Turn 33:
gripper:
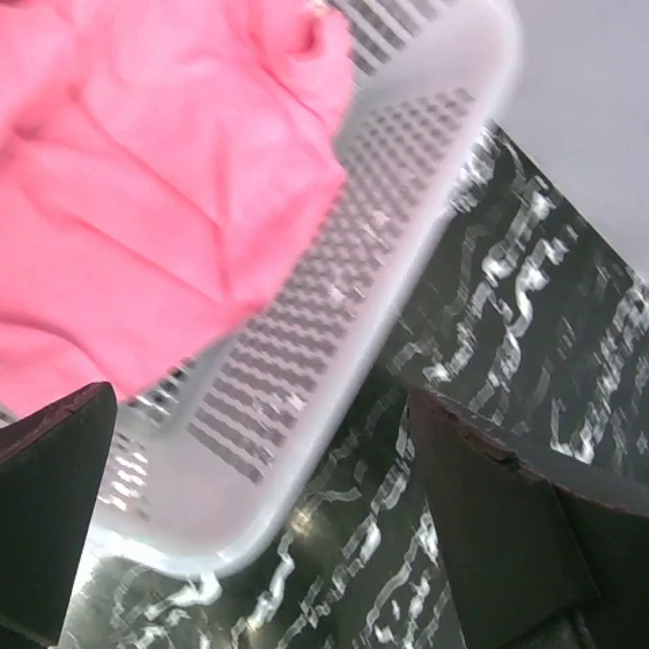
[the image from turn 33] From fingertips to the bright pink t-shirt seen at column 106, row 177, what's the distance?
19.2 cm

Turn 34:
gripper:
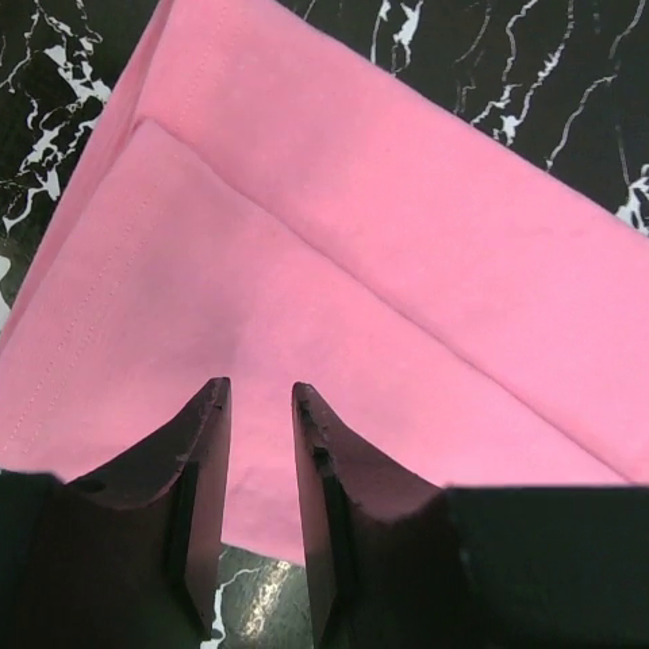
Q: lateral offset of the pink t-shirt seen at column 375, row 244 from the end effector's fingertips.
right 4.5 cm

